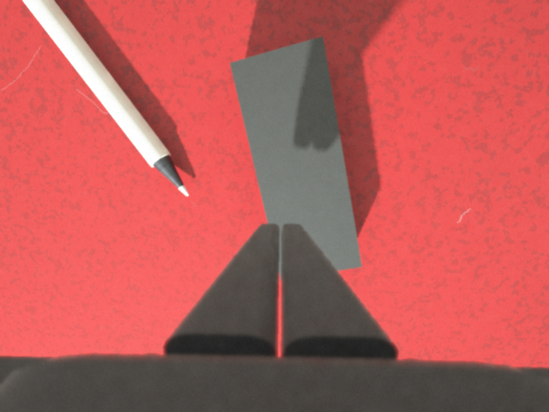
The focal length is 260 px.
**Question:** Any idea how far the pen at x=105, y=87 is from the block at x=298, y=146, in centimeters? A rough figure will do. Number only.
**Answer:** 9

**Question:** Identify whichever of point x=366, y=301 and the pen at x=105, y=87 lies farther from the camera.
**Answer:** point x=366, y=301

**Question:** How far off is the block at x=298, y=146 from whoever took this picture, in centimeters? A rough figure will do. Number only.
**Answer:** 11

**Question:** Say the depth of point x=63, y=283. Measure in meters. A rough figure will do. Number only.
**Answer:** 0.16

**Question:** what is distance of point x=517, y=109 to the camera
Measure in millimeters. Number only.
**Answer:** 114

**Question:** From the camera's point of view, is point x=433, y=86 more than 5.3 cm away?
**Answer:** yes

